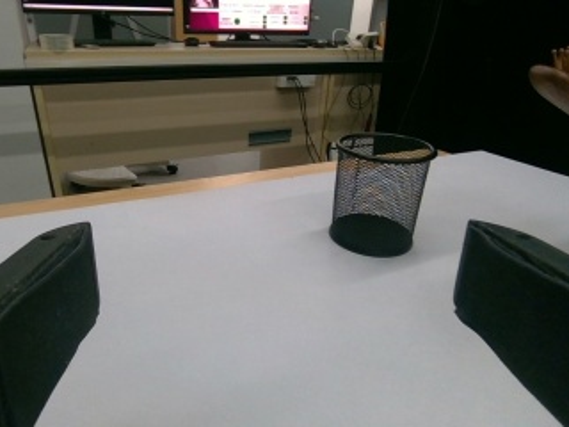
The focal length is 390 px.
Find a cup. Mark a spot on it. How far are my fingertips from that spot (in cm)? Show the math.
Where the fingertips would meet: pixel (266, 238), depth ≈ 11.4 cm
Cup: pixel (383, 159), depth ≈ 32.5 cm
Forward = object depth − fingertip depth = 32.5 − 11.4 = 21.1 cm
Right of the fingertips ≈ 11.6 cm
Down from the fingertips ≈ -5.3 cm
Straight-line distance = √(forward² + right² + down²) = √(21.1² + 11.6² + (-5.3)²) = 24.7 cm
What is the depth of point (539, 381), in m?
0.070
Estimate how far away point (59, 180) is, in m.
1.422
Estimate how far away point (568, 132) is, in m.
1.209
